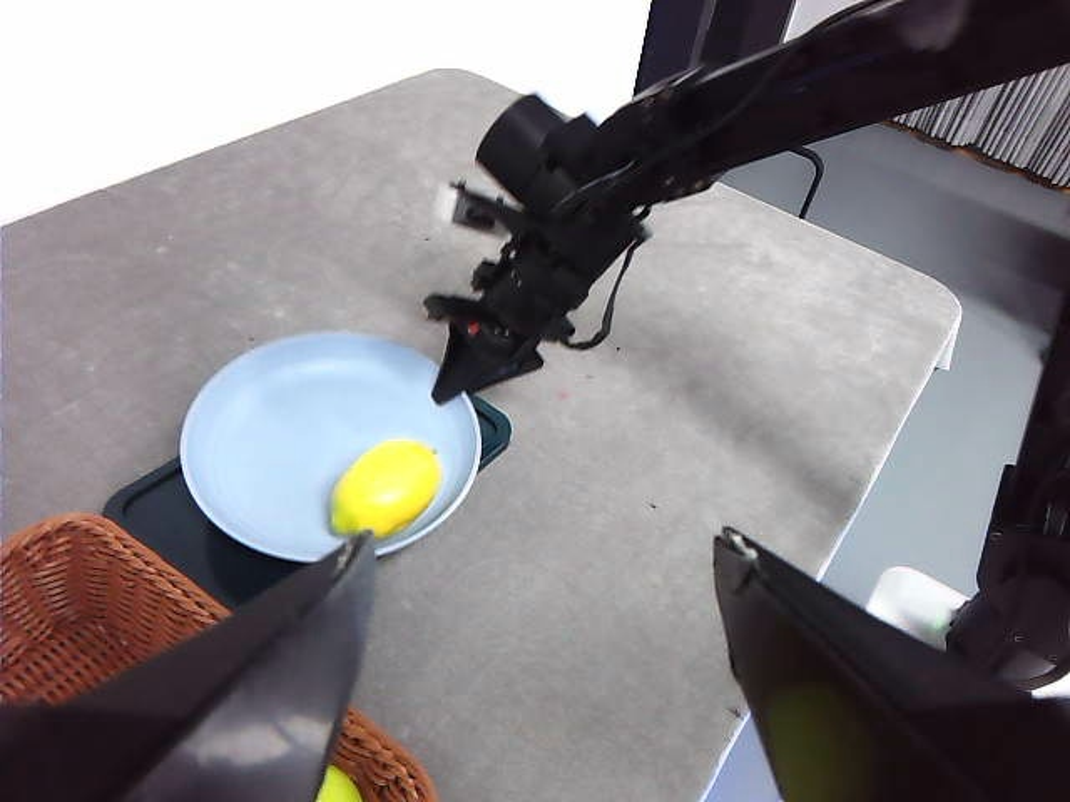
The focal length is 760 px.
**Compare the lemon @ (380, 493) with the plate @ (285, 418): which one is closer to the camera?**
The lemon.

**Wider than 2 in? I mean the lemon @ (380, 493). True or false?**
True.

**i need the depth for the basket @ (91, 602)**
Approx. 46.3 cm.

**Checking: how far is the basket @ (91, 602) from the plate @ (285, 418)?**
Approx. 18.6 cm.

